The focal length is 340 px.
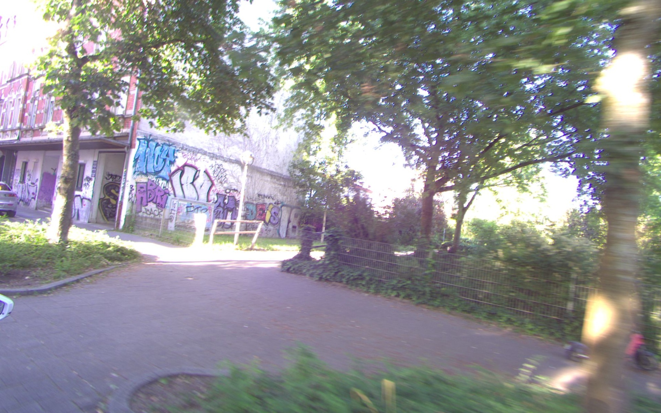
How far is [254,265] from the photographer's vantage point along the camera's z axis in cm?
988

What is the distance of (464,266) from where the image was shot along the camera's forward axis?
758cm

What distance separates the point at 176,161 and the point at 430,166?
1139cm

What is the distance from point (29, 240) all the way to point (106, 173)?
11.3 meters

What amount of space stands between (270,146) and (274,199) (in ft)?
10.4

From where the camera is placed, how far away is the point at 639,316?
214 cm

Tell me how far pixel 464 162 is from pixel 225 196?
12.5 meters

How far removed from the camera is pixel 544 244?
20.3 feet

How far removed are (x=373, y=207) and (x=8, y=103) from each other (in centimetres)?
3054

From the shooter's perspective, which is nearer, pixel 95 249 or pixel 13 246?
pixel 13 246

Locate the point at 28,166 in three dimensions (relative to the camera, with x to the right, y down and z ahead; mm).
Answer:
(-19076, -2984, 21313)

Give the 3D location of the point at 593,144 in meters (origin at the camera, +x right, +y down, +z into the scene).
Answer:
(1.80, -0.48, 2.35)

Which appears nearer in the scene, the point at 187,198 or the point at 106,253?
the point at 106,253

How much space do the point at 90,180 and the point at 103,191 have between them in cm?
77

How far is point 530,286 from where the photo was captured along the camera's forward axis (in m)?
6.22

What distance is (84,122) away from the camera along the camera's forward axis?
661 centimetres

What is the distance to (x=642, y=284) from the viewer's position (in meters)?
2.11

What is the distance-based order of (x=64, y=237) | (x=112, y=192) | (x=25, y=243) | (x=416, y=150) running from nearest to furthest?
(x=25, y=243) → (x=64, y=237) → (x=416, y=150) → (x=112, y=192)

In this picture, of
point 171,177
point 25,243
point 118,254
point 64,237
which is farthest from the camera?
point 171,177

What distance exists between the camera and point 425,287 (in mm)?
7207

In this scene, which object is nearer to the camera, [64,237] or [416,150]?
[64,237]

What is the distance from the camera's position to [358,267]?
8926 millimetres

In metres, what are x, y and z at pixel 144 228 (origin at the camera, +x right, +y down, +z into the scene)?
(-8.20, 0.53, 14.81)
